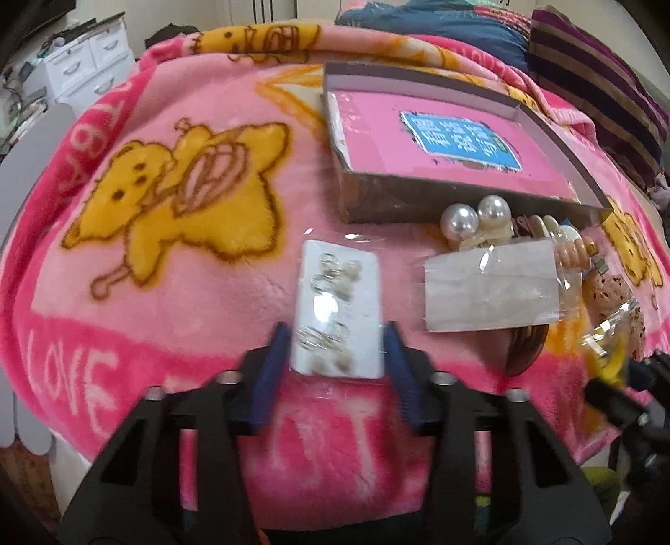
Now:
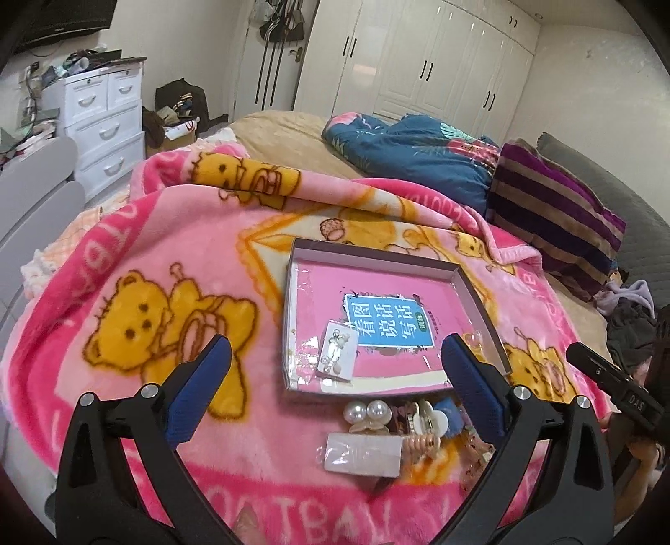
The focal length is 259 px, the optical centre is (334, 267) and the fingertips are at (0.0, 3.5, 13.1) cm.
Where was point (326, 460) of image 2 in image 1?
[428, 307]
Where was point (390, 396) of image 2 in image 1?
[506, 195]
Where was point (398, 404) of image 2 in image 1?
[515, 215]
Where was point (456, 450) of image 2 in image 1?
[584, 305]
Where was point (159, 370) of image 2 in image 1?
[149, 222]
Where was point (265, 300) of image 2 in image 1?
[298, 120]
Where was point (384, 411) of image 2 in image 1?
[505, 213]
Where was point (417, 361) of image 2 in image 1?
[510, 179]
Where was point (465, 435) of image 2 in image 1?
[591, 278]
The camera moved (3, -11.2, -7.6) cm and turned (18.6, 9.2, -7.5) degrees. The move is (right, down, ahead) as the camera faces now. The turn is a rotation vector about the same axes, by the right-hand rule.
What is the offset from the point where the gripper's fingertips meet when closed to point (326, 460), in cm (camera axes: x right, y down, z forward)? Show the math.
In image 1: (428, 307)
Lens distortion: too large to triangulate
Depth ~ 19.0 cm
Right of the camera ~ -0.8 cm
Down from the camera ~ 17.8 cm
Offset = (right, down, depth) - fingertips = (-0.8, 17.8, 19.0) - (0.0, 3.5, 13.1) = (-0.8, 14.3, 5.9) cm
Would closing now pinch that exact spot? no
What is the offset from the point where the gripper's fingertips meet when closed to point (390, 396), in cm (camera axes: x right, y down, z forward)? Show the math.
In image 1: (506, 195)
Lens distortion: too large to triangulate
Depth ~ 22.5 cm
Right of the camera ~ 5.4 cm
Down from the camera ~ 12.5 cm
Offset = (right, down, depth) - fingertips = (5.4, 12.5, 22.5) - (0.0, 3.5, 13.1) = (5.4, 9.0, 9.4) cm
Would closing now pinch that exact spot? no
